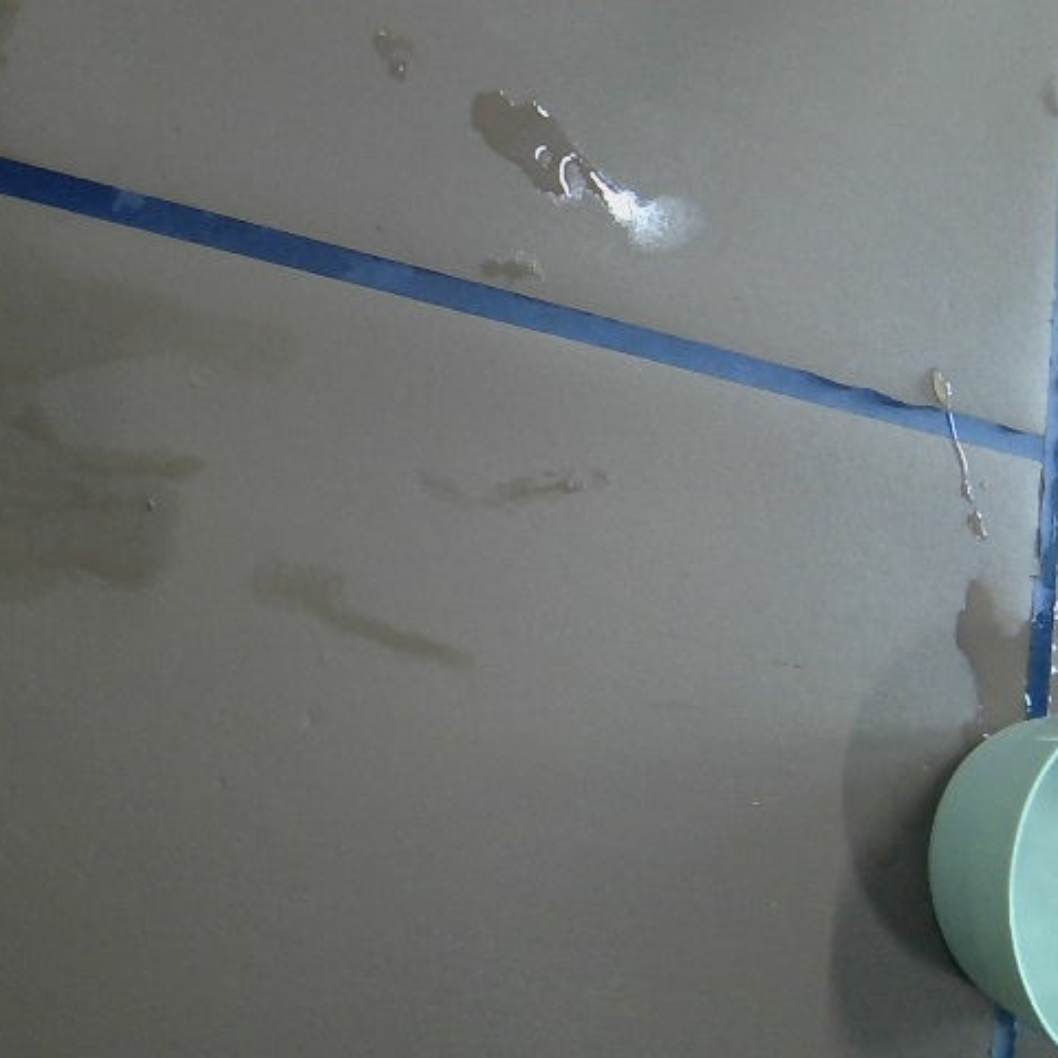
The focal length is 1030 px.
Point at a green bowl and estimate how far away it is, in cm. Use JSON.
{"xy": [1015, 849], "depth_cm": 30.1}
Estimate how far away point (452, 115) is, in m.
0.315
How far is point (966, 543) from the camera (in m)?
0.358
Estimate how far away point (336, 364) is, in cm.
29.8
